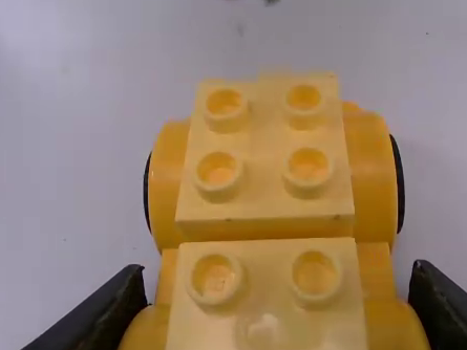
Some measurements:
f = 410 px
Prompt: Compute the distance from the fingertips to the yellow wheeled chassis seen at column 267, row 186. A rough figure will do. Spell it out.
Response: three centimetres

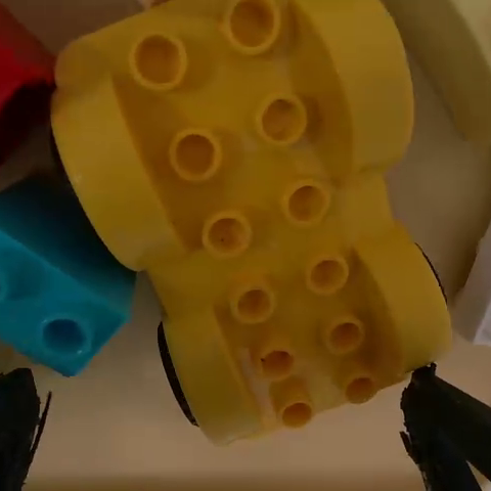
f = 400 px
Prompt: Compute the distance from the fingertips to the yellow chassis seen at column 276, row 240. A rough figure will do. Spell it out.
Response: four centimetres

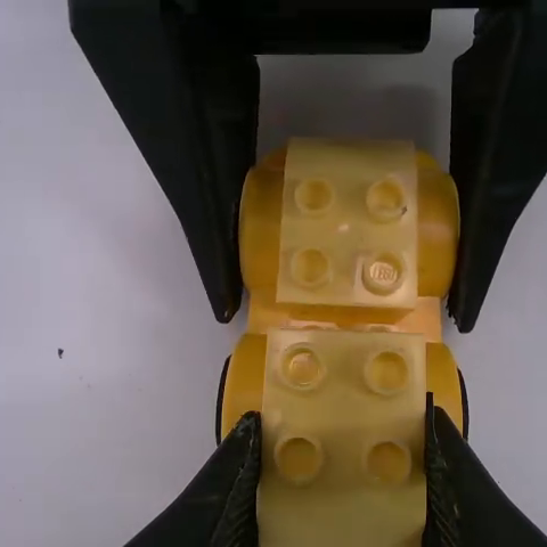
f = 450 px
Prompt: Compute the distance from the fingertips to the yellow brick seen at column 344, row 455. A rough figure will do. Spell it out.
Response: two centimetres

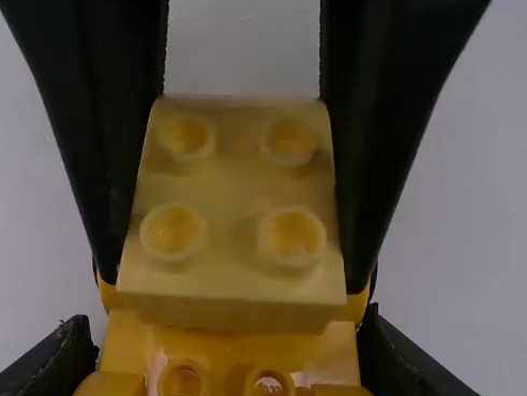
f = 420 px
Prompt: Compute the distance from the fingertips to the light yellow two-by-two brick seen at column 231, row 191. A rough figure will do. Spell it out.
Response: four centimetres

